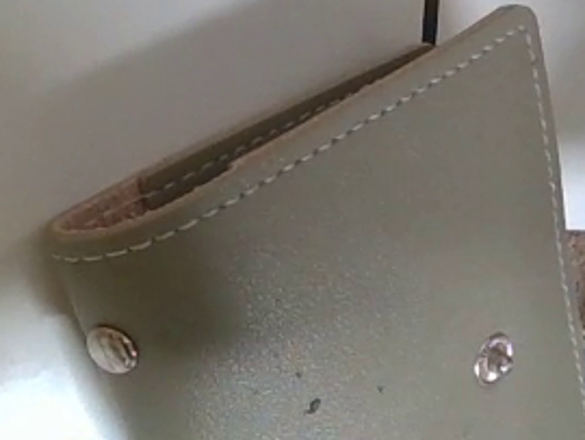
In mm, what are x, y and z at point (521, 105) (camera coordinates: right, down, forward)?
(35, -18, 132)

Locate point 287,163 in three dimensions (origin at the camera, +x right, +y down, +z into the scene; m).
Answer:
(-0.001, -0.007, 0.108)

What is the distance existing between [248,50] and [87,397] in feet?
0.18

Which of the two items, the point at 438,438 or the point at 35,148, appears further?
the point at 438,438

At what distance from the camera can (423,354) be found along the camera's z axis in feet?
0.43

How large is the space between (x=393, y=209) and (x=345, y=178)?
10 millimetres

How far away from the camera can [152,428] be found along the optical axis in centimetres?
11.1

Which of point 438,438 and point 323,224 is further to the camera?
point 438,438

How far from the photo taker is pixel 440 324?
0.432 feet

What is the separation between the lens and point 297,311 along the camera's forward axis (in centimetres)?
11.4

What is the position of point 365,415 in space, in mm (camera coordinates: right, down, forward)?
(10, 28, 127)

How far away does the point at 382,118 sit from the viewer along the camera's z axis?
0.12 metres

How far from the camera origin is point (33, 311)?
109mm

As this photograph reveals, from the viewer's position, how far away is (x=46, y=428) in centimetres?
11.4

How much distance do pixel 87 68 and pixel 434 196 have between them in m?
0.05

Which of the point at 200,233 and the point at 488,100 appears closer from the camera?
the point at 200,233

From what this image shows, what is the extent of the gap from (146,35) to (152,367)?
43mm

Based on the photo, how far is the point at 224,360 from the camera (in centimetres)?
10.9

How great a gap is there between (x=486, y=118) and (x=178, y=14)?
1.89 inches

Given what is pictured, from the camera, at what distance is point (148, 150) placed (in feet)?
0.38
